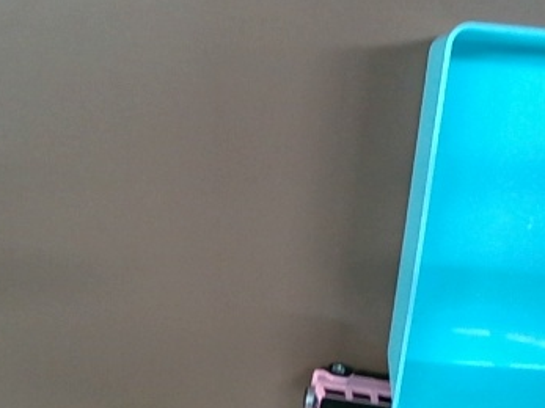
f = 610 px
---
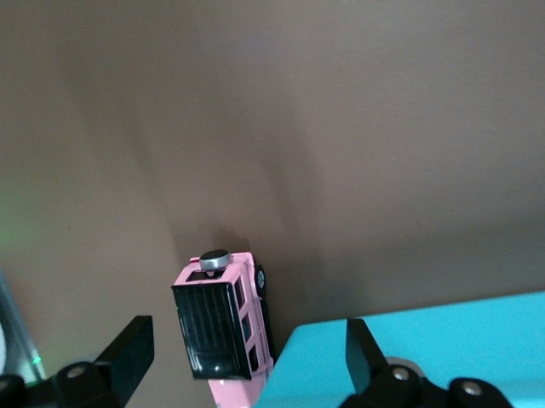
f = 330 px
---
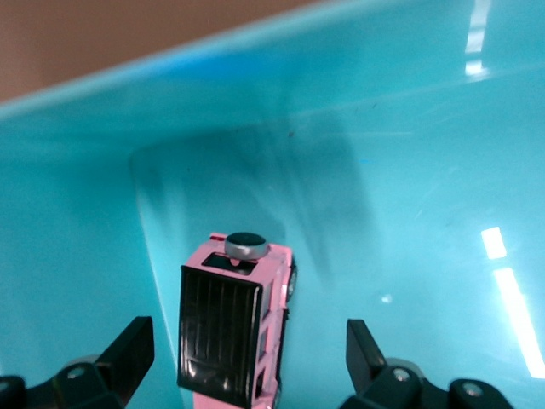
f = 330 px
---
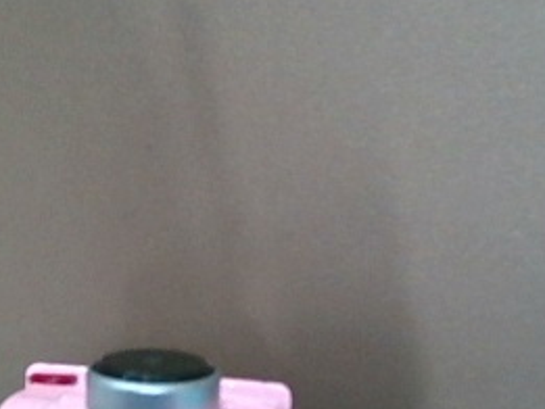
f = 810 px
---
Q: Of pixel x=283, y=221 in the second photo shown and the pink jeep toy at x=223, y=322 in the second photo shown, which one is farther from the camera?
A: pixel x=283, y=221 in the second photo shown
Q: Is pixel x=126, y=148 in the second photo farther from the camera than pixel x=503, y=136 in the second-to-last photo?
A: yes
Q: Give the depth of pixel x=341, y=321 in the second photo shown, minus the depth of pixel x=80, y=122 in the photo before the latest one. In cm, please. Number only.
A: 8.2
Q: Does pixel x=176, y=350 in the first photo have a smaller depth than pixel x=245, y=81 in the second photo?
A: no
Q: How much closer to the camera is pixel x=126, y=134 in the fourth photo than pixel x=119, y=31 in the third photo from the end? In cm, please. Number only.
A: 8.3
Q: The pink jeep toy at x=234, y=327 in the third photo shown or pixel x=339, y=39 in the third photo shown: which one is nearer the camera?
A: pixel x=339, y=39 in the third photo shown
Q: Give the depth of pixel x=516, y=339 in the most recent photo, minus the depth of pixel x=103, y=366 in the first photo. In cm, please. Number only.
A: -45.2
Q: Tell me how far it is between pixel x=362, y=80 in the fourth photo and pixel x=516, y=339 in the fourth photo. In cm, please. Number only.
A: 5.1
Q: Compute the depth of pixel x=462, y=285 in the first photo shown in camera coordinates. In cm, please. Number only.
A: 54.9
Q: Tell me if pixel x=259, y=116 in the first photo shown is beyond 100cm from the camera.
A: no
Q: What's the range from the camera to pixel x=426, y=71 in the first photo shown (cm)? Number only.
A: 49.5
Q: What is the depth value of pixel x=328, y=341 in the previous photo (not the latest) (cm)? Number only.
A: 21.6
